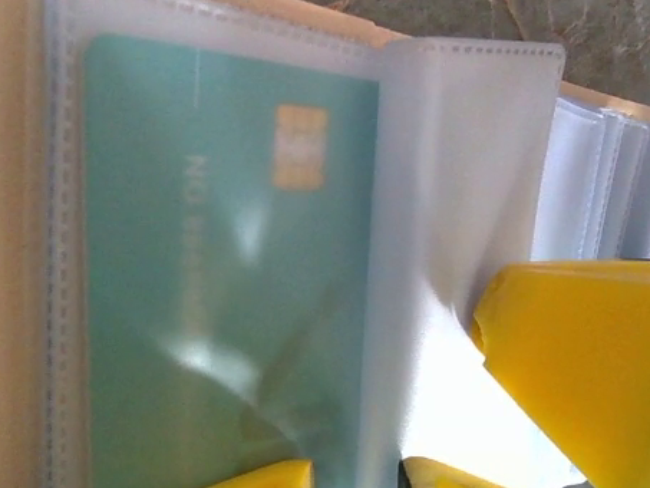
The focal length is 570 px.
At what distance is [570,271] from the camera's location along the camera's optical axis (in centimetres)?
8.3

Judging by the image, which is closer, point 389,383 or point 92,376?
point 92,376

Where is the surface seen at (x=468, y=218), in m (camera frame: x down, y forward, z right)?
(-0.004, 0.092, 0.024)

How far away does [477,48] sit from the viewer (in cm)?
8.4

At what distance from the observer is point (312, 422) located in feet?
0.298

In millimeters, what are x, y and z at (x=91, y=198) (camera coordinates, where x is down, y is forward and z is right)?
(-5, 66, -27)

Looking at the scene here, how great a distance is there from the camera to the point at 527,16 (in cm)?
11.4

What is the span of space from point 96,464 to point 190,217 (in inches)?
1.32

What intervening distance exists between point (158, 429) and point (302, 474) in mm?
23

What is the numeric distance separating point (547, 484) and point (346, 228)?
0.102m

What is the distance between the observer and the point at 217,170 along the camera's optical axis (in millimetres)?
75

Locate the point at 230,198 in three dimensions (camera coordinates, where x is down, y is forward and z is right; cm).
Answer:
(-0.6, 7.7, -1.3)

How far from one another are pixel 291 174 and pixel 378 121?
18 millimetres

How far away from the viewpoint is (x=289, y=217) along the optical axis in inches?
3.26

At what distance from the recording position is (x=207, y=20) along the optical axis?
2.81 inches

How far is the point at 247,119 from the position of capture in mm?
76

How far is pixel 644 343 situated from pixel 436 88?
4.6 cm

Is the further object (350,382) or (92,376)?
(350,382)

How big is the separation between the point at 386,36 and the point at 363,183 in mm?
25

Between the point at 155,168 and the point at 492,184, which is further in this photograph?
the point at 492,184

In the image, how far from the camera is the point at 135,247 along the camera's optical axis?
7.0 cm
